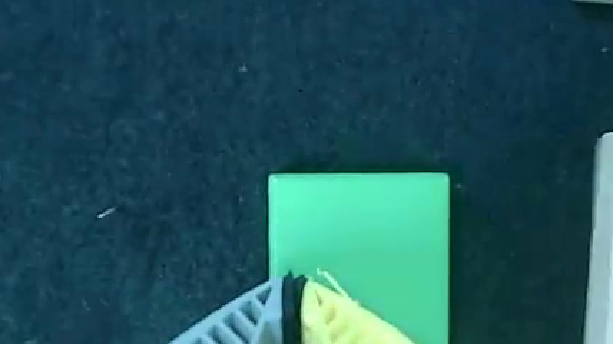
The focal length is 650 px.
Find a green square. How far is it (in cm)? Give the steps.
Position in the image: (373, 228)
Opposite edges: (269, 262), (447, 262)
Size in pixels = 447 - 269 = 178 px
Actual size: about 3.4 cm
Distance from the camera = focal length * actual size / size in pixels = 650 * 3.4 / 178 = 12.4 cm
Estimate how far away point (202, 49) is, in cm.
13.0
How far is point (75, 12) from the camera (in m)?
0.129
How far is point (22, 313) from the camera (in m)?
0.131
